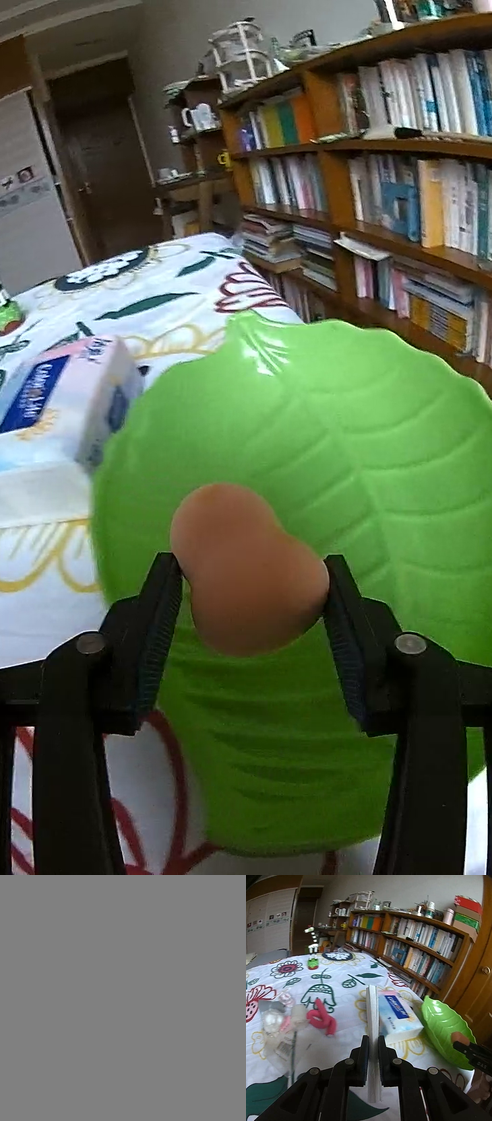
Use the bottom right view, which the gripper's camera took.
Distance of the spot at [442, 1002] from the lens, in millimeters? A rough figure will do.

About 973 millimetres

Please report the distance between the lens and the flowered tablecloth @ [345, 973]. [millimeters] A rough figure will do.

About 414 millimetres

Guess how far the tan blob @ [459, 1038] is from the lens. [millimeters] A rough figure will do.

About 191 millimetres

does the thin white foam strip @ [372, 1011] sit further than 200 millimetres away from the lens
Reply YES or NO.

NO

